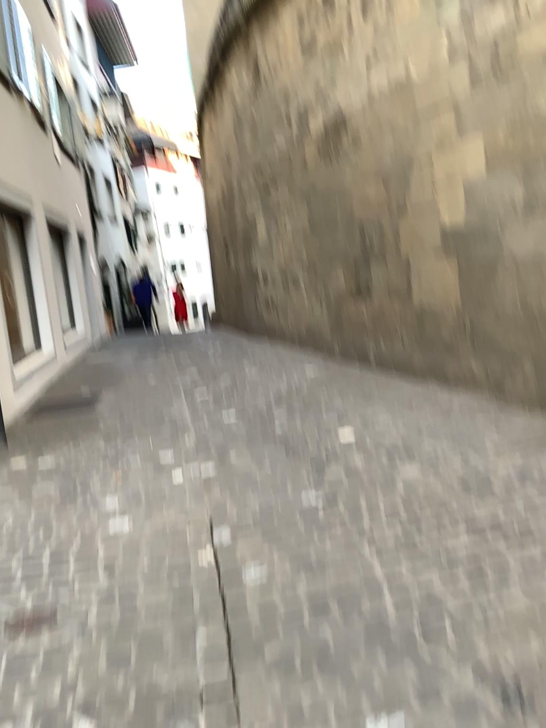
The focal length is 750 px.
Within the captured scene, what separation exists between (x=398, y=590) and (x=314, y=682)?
0.68 metres

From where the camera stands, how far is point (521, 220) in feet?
14.7

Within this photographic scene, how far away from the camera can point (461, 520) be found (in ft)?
11.7

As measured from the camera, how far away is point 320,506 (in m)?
4.00

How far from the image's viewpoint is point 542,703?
2.11m

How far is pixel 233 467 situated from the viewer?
4.86m

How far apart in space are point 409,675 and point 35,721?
112 centimetres

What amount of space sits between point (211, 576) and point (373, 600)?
76 cm

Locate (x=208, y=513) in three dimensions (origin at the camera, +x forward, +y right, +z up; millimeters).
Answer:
(4068, -347, -800)

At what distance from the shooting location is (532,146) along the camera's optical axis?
431 centimetres

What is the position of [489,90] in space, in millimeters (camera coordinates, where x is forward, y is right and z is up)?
(4636, 1374, 1729)

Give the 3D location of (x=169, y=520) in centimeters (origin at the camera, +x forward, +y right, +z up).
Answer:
(401, -55, -83)

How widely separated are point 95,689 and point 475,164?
3.87 metres

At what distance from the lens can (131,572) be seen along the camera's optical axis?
335cm

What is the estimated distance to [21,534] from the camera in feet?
12.9

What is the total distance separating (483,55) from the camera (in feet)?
15.4
